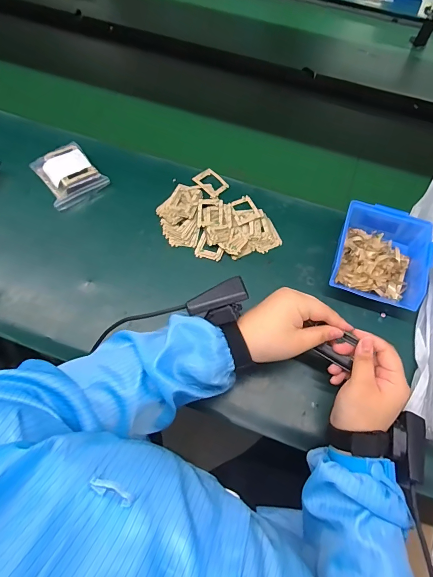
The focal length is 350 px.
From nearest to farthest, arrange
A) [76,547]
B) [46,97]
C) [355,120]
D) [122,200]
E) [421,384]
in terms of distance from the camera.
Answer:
[76,547] → [421,384] → [122,200] → [355,120] → [46,97]

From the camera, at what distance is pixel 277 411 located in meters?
0.448

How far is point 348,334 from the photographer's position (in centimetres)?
39.9

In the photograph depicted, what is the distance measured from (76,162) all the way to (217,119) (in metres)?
0.339

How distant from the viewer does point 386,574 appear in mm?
323

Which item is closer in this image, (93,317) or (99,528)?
(99,528)

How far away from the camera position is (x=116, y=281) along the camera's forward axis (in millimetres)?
522

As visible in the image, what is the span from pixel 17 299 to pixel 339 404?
45.1 cm

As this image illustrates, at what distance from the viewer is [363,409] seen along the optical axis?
1.200 feet

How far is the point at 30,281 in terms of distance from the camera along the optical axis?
0.532 m

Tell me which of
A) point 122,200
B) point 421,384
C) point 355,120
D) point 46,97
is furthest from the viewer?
point 46,97

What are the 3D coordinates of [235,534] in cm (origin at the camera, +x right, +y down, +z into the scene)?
(1.7, 18.8, 28.6)

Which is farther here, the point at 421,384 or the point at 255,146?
the point at 255,146

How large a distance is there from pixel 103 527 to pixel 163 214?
0.406 metres

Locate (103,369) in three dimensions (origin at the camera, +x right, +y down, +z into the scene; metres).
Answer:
(-0.117, 0.083, 0.388)

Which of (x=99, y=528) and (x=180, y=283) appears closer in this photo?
(x=99, y=528)

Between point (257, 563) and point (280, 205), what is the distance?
44.4 centimetres

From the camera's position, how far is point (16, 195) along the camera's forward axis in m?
0.580

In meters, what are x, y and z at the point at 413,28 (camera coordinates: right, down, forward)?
(0.481, -0.635, 0.750)

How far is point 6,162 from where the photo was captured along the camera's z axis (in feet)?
1.970

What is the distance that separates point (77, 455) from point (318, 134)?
2.428ft

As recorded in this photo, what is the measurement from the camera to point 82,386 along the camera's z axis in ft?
1.223

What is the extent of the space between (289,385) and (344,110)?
0.601m
